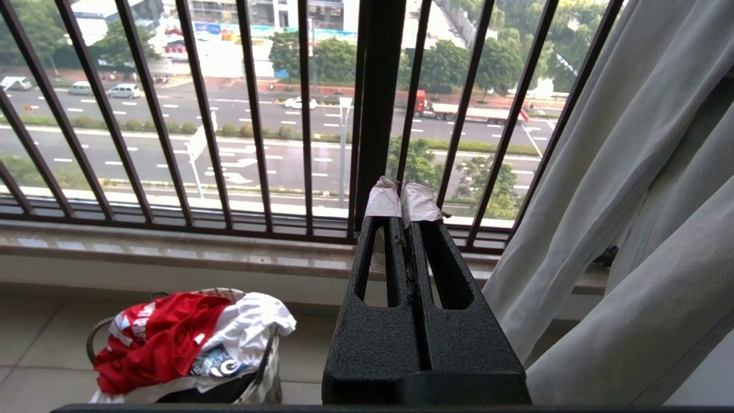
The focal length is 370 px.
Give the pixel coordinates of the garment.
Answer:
(160, 339)

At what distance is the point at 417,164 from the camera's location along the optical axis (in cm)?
113.6

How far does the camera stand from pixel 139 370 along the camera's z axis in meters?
0.718

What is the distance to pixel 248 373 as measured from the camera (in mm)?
771

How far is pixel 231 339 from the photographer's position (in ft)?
2.693

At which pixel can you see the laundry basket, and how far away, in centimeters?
[262, 367], 77.5 centimeters

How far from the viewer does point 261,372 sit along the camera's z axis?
770 millimetres
